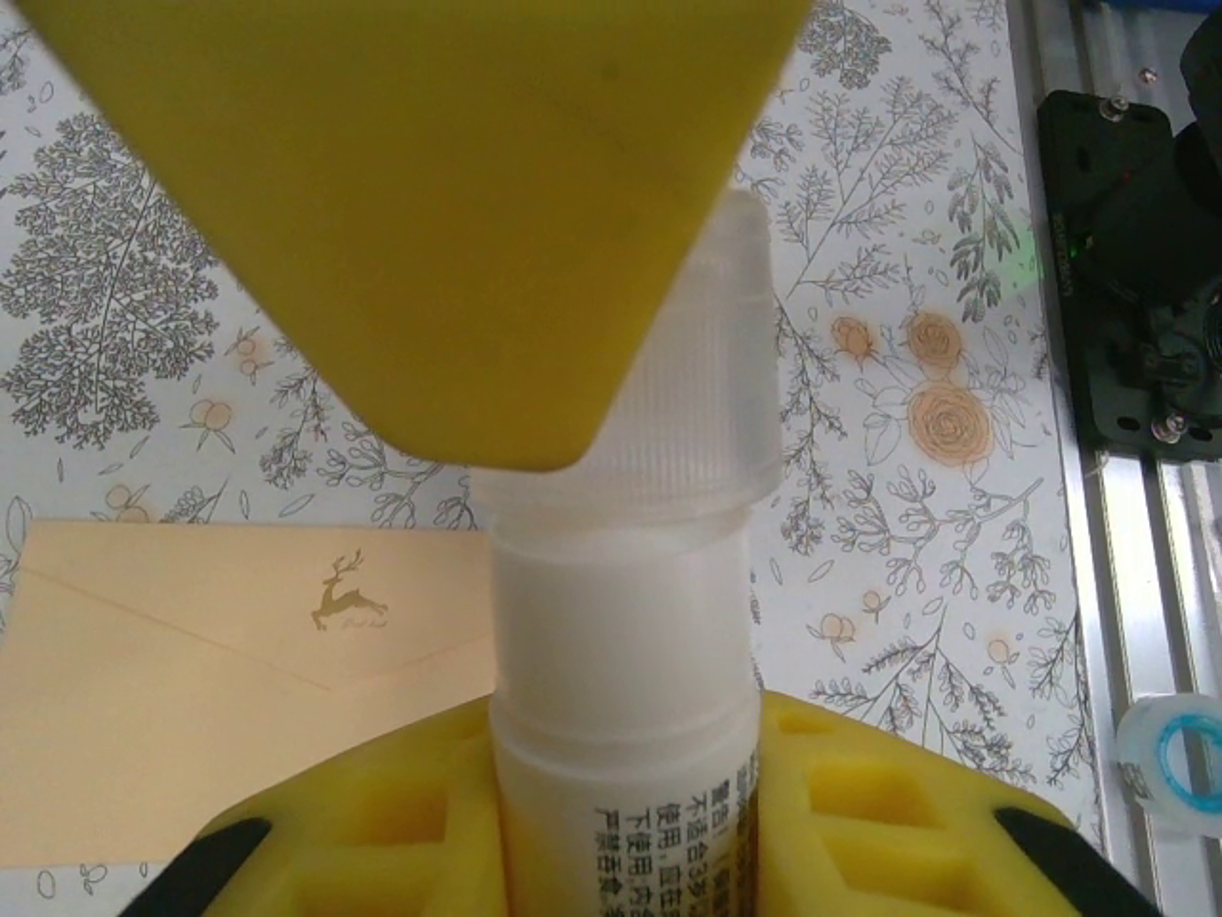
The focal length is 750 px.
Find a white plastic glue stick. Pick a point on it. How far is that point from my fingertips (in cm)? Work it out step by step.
Where the fingertips would meet: at (631, 732), depth ~ 9.4 cm
White plastic glue stick: at (621, 765), depth ~ 6.0 cm
Forward = object depth - fingertip depth = 6.0 - 9.4 = -3.4 cm
Right of the fingertips ~ -0.1 cm
Down from the fingertips ~ -1.0 cm
Total distance = sqrt(forward**2 + right**2 + down**2) = sqrt((-3.4)**2 + (-0.1)**2 + (-1.0)**2) = 3.5 cm
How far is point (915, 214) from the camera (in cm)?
35.9
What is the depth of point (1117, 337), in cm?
34.0
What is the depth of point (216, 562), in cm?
26.3
